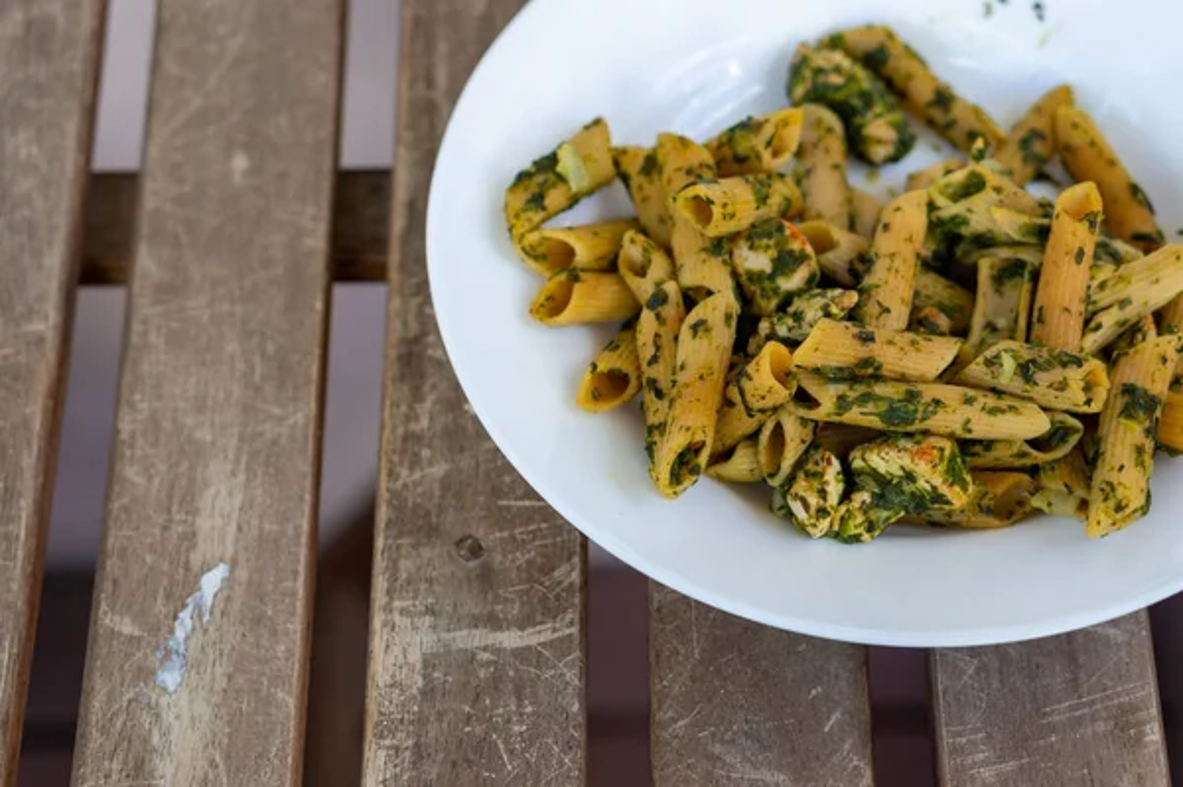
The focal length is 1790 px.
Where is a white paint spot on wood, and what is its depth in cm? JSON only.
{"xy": [188, 626], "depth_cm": 37.8}
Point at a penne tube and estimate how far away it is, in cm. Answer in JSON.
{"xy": [919, 409], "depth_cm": 34.4}
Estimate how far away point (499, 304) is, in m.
0.365
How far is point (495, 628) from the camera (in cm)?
37.7
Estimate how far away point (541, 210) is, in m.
0.371
